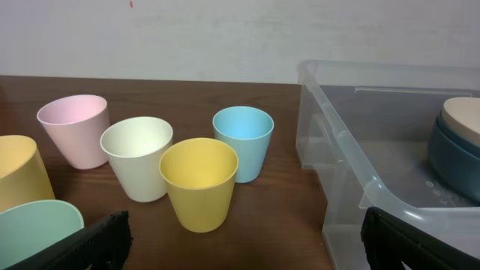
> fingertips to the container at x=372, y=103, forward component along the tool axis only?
28.8 cm
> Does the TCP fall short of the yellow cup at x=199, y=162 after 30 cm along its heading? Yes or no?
no
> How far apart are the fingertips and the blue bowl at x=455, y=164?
34.4 cm
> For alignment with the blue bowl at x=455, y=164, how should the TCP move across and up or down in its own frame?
27.2 cm right, 9.5 cm down
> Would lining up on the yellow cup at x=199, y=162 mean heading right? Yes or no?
no
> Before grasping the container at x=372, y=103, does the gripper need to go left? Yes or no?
no
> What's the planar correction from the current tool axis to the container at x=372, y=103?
20.2 cm right, 4.9 cm down
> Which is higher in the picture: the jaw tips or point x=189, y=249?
the jaw tips
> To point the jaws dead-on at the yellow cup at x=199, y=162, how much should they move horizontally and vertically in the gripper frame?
4.8 cm left, 7.8 cm down
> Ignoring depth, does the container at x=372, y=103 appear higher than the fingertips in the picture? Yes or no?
yes
